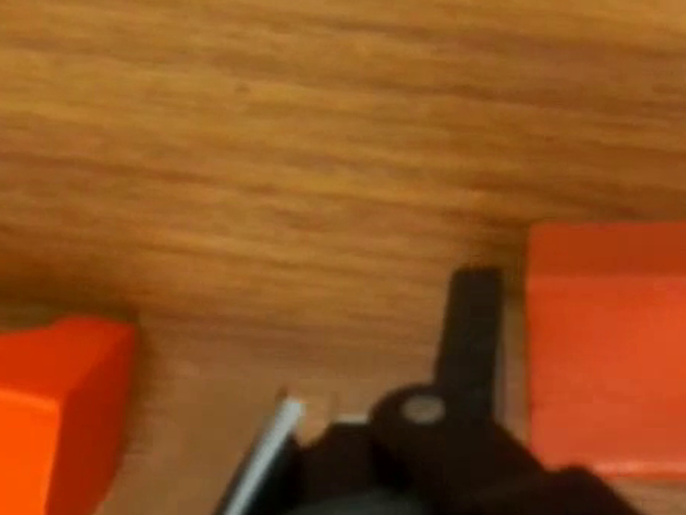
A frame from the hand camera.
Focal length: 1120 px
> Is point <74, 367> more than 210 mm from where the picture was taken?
No.
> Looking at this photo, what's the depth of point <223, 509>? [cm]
Looks like 10.6 cm.
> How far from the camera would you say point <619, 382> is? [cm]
The camera is 14.0 cm from point <619, 382>.
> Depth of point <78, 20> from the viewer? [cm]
Somewhere near 17.3 cm.
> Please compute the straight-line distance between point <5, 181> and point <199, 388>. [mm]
I'd say 43 mm.
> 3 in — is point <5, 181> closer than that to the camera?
No.
